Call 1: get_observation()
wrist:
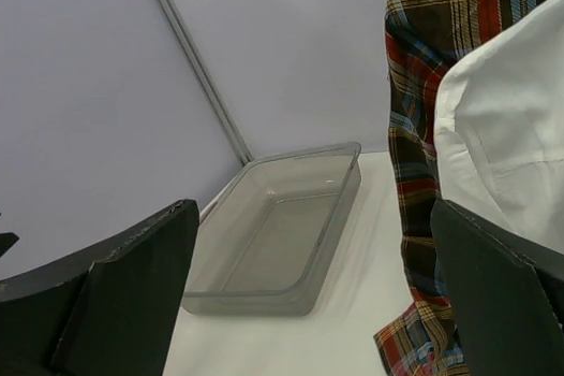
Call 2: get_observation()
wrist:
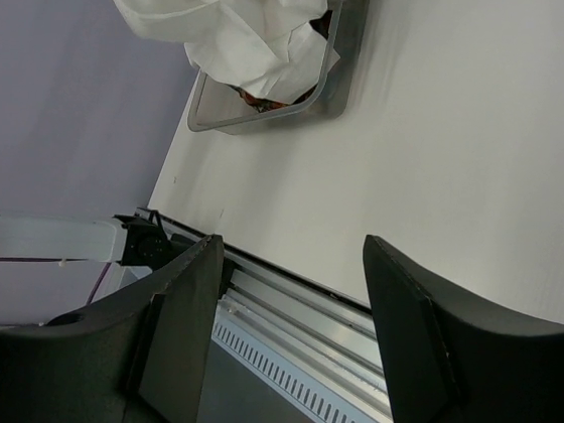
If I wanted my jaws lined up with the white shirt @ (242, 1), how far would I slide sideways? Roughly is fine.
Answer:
The left/right displacement of the white shirt @ (242, 1) relative to the tool tip is 0.06 m left.
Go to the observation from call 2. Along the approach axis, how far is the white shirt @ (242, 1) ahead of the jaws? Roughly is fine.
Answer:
The white shirt @ (242, 1) lies ahead of the gripper tips, along the gripper axis, by 0.41 m.
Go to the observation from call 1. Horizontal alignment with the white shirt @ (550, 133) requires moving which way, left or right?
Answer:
The white shirt @ (550, 133) lies to the gripper's right.
